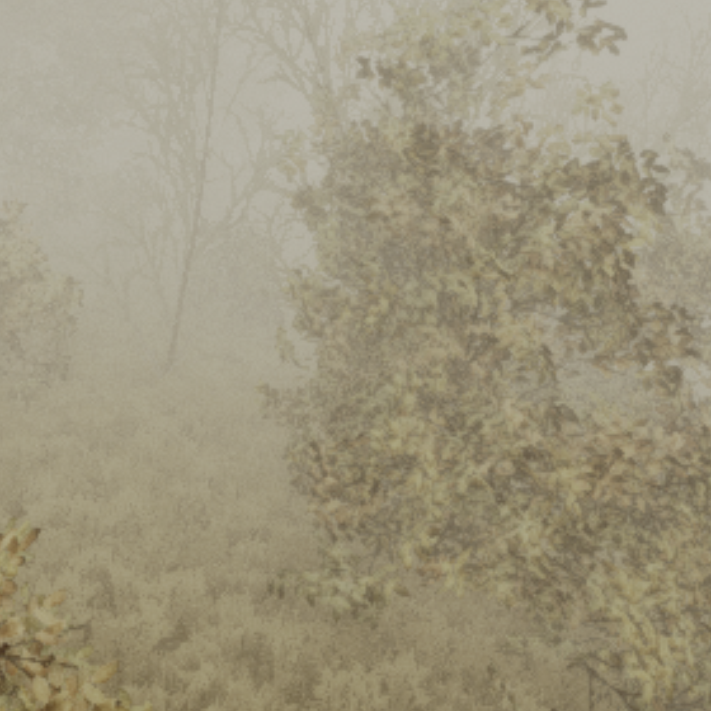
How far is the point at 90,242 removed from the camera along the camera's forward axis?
89.9 ft

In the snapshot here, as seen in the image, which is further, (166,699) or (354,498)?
(354,498)

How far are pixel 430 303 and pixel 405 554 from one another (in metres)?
2.09

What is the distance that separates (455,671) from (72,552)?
3905mm

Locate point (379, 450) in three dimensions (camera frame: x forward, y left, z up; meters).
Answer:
(7.76, -0.19, -0.79)

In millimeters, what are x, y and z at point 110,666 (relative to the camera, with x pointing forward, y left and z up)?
(3843, 1091, -1314)

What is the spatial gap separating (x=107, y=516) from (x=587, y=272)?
565cm

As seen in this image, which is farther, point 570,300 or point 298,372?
point 298,372

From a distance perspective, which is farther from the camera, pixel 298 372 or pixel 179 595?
pixel 298 372

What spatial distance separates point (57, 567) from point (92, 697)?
532 centimetres

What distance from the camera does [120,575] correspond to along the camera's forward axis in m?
8.42

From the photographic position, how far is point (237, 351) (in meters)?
18.1

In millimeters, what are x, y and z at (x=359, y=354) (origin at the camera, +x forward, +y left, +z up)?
(9516, -16, 87)

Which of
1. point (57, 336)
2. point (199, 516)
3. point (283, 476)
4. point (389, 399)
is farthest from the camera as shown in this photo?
point (57, 336)

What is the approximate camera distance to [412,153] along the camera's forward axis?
21.1ft

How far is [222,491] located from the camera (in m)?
11.6

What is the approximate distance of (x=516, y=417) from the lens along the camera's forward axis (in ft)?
23.4

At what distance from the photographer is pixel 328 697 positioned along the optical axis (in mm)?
7895

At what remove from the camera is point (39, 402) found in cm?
1225

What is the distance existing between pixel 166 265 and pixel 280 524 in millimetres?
19300

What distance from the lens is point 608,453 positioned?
7.67 meters

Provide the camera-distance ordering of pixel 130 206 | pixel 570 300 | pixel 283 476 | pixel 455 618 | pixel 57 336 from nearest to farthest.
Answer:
1. pixel 570 300
2. pixel 455 618
3. pixel 283 476
4. pixel 57 336
5. pixel 130 206
